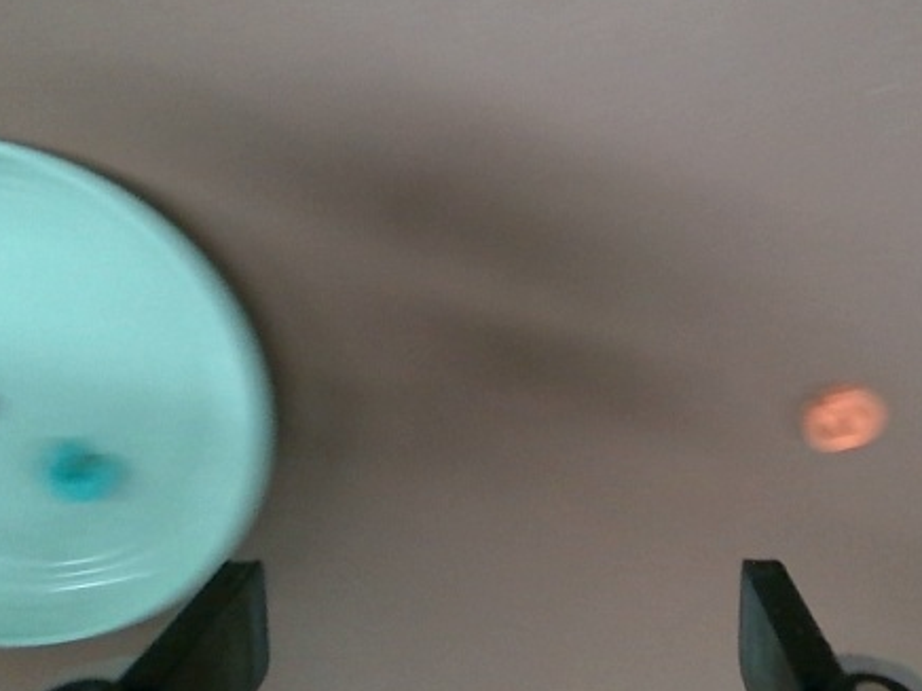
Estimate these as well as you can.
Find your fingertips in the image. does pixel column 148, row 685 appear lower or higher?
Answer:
Lower.
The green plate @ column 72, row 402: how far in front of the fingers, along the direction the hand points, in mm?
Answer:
Approximately 145 millimeters.
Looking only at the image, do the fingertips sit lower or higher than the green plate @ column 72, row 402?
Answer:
Lower.
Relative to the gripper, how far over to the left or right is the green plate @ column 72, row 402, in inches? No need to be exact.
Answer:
7 inches to the left.
